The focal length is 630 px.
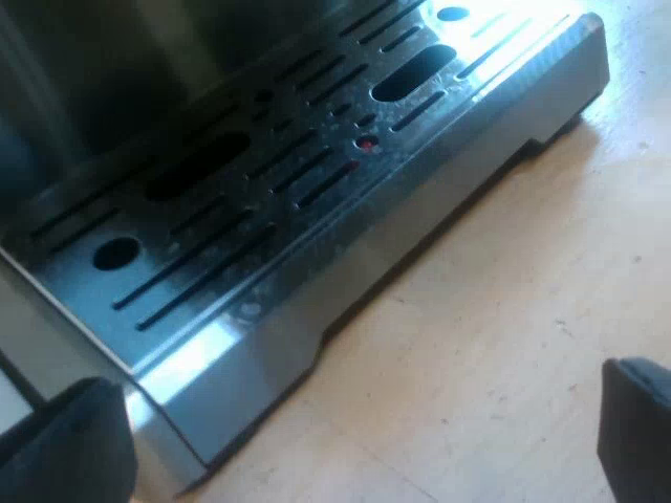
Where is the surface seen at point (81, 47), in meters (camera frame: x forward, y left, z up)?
(0.266, 0.109, 0.091)

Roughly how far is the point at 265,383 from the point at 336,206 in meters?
0.07

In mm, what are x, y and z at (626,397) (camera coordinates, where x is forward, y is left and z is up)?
(106, -47, -22)

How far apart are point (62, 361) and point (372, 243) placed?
122mm

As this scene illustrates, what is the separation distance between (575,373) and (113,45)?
23.8cm

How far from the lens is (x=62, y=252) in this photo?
0.25 metres

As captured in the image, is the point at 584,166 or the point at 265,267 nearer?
the point at 265,267

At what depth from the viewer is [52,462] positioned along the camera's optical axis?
0.311 feet

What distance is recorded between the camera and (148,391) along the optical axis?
0.682ft

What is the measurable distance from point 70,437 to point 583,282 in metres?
0.24

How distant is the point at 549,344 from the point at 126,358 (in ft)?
0.55

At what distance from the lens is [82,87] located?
273 millimetres

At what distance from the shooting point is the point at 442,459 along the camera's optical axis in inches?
9.34

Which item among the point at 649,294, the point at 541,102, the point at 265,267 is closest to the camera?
the point at 265,267

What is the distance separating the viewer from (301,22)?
35.1 centimetres

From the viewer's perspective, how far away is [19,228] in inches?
10.47

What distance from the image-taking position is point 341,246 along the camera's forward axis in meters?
0.25

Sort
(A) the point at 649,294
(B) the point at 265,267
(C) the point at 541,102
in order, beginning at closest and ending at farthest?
(B) the point at 265,267 → (A) the point at 649,294 → (C) the point at 541,102

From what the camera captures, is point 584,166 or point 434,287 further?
point 584,166

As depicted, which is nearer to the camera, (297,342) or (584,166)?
(297,342)

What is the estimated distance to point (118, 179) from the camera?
28.1cm

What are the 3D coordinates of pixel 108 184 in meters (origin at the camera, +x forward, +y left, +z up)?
(0.279, 0.103, 0.036)

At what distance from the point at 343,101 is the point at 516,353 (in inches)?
5.53
